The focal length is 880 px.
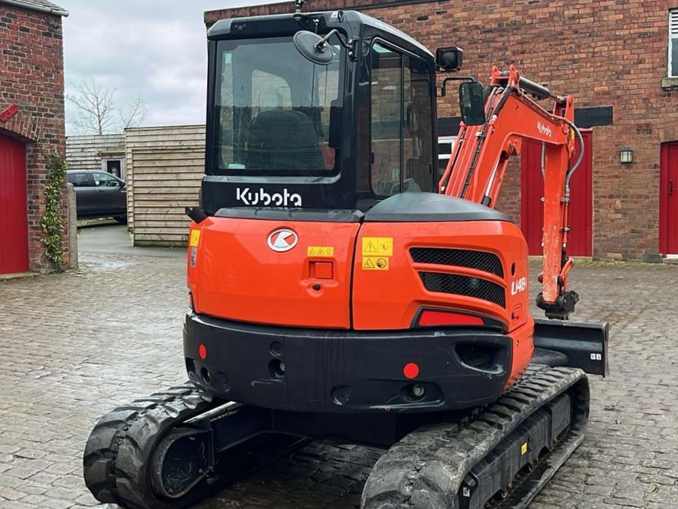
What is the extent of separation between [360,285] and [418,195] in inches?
25.0

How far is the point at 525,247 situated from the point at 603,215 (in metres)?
12.4

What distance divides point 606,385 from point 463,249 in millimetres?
3663

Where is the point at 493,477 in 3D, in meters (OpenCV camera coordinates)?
(0.77, 1.11, 4.36)

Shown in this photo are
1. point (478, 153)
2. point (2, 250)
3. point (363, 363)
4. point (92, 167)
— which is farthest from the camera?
point (92, 167)

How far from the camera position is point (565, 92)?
16995 millimetres

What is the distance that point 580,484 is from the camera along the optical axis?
510 centimetres

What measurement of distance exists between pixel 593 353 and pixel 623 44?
11946 mm

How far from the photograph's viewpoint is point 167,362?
851 centimetres

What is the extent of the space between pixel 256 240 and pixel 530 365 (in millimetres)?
2332

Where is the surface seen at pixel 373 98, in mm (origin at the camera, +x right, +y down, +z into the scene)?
(180, -799, 4511)

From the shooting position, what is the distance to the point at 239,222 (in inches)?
177

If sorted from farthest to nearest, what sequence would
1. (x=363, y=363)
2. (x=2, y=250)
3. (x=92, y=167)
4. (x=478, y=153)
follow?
(x=92, y=167) > (x=2, y=250) > (x=478, y=153) > (x=363, y=363)

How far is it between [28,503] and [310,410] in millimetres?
1826

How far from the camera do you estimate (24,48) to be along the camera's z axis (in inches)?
579

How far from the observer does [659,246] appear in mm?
16403

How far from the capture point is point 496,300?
440 cm

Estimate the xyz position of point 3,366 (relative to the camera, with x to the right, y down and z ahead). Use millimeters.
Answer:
(-3152, 1056, 8365)

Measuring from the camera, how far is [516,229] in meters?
4.67

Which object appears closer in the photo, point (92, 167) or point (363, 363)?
point (363, 363)

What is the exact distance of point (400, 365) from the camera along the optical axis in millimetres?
4192

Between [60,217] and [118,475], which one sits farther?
[60,217]

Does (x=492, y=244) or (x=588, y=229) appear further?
(x=588, y=229)
